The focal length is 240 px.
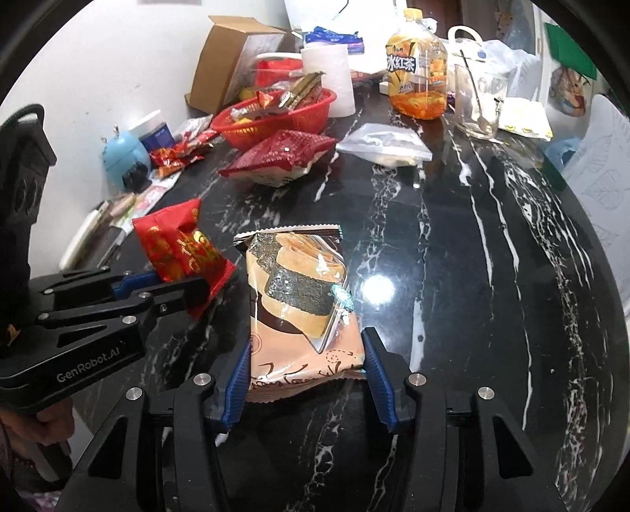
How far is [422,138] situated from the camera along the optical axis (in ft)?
0.877

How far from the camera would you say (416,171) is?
0.728ft

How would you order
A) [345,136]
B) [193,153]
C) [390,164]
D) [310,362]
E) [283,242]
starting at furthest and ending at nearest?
[193,153] > [345,136] > [390,164] > [283,242] > [310,362]

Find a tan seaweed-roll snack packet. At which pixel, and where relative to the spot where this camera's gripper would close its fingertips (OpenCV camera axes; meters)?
(300, 299), offset (-0.006, -0.022, -0.011)

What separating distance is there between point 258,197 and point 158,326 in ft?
0.508

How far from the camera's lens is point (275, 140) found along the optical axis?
0.222 m

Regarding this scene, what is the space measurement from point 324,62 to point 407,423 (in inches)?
16.18

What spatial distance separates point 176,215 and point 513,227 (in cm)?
27.1

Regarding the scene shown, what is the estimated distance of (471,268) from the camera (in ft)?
0.484

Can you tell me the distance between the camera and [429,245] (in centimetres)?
16.6

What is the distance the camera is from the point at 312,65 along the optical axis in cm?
27.7

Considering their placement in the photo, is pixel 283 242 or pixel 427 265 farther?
pixel 427 265

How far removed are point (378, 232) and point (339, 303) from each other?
8.6 cm

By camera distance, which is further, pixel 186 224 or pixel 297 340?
pixel 186 224

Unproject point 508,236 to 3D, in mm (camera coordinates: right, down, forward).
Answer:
(171, -28, 156)

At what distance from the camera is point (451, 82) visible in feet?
1.034

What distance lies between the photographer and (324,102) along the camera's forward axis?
237mm

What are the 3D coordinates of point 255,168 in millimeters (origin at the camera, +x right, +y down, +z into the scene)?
(-51, -94, 210)
